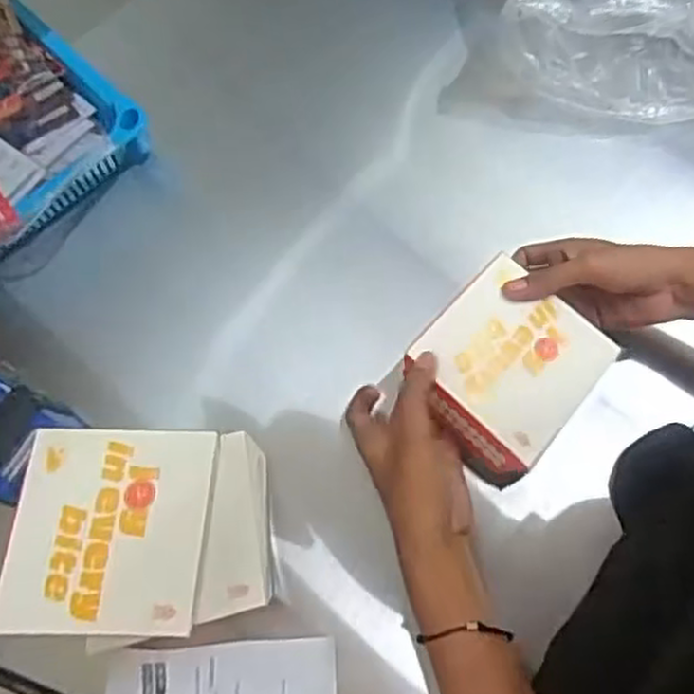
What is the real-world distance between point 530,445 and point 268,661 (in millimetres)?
218

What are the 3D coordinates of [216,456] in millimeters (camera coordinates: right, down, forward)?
(-76, 61, 483)

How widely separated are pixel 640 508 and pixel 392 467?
0.556ft

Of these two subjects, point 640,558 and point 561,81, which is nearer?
point 640,558

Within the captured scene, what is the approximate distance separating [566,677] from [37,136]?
0.56m

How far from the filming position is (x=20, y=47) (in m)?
0.65

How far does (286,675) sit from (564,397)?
0.25 meters

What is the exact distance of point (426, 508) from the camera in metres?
0.47

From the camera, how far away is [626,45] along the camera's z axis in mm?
645

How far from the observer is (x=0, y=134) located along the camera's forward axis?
62.2 cm

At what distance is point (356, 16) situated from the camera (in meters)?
0.80

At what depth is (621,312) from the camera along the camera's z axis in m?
0.54

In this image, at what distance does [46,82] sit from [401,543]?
0.48 m

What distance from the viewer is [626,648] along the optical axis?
0.45 m

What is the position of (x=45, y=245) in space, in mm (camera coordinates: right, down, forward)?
(-259, -95, 675)

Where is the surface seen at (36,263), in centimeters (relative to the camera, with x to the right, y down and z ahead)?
(-27.0, -8.1, 68.5)

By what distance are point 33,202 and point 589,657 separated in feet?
1.64

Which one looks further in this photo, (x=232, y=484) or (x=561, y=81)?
(x=561, y=81)

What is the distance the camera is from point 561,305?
1.713 ft

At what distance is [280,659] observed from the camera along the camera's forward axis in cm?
53.2

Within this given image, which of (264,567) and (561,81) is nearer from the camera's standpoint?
(264,567)
